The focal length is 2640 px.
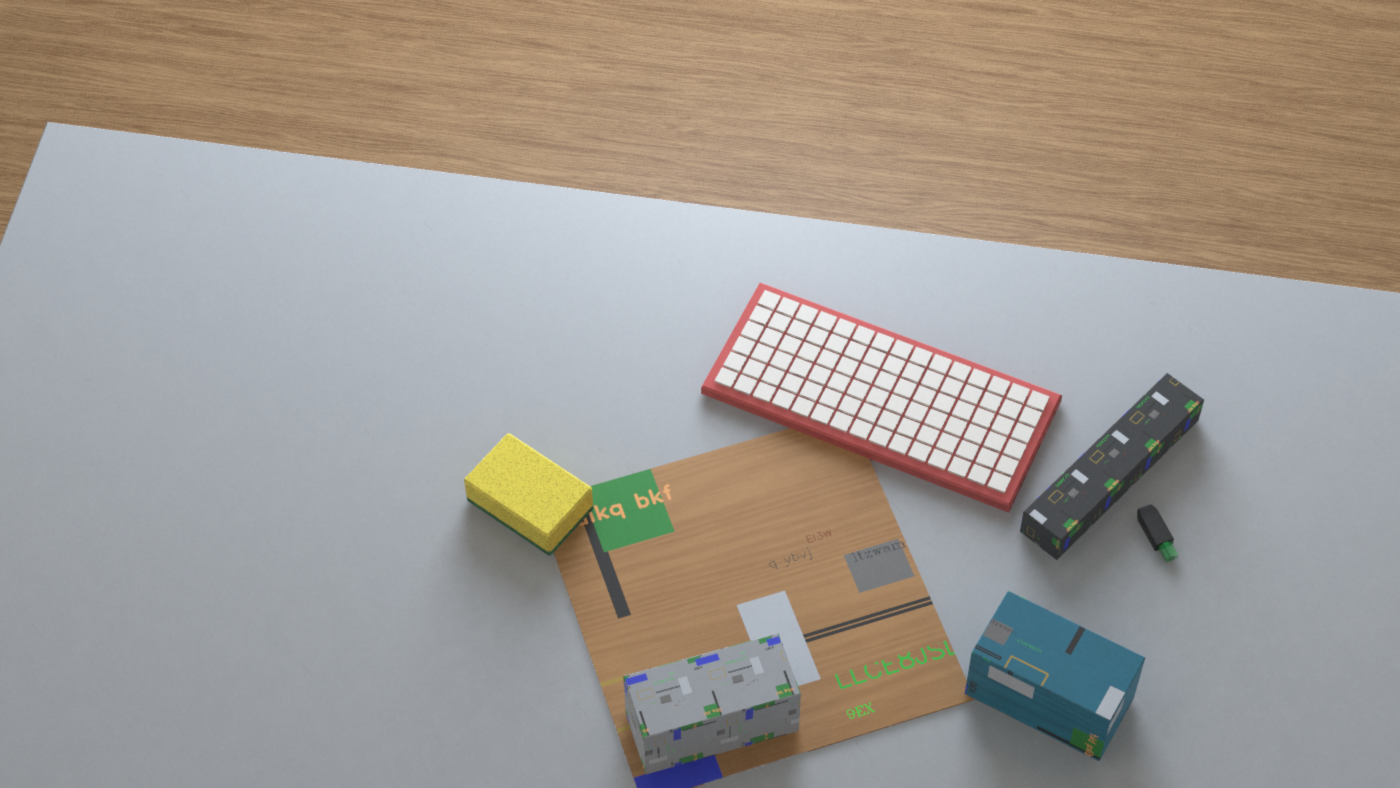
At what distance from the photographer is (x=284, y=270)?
2488 mm

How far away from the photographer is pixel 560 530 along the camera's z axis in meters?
2.299

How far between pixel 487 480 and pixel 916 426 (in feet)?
1.270

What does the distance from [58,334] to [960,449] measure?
0.840 m

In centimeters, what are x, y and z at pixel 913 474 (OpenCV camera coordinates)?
(19.1, 7.2, 235.4)

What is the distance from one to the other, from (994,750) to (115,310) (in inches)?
35.97

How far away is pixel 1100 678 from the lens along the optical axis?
2.158 meters

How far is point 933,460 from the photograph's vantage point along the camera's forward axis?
7.700 ft

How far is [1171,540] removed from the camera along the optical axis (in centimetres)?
230.8

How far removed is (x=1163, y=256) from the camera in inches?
139.92

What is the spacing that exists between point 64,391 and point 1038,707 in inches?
36.61

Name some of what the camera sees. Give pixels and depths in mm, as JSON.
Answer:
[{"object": "keyboard", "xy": [883, 396], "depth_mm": 2385}, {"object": "box", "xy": [1053, 675], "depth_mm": 2160}]

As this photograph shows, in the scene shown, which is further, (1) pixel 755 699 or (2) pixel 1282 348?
(2) pixel 1282 348

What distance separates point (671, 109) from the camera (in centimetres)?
370.0

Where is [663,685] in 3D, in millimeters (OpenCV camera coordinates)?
(-30, 239, 2165)

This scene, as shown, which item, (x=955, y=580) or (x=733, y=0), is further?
(x=733, y=0)

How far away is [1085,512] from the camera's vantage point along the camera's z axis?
7.527 feet

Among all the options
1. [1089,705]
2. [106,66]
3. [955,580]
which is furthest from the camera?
[106,66]
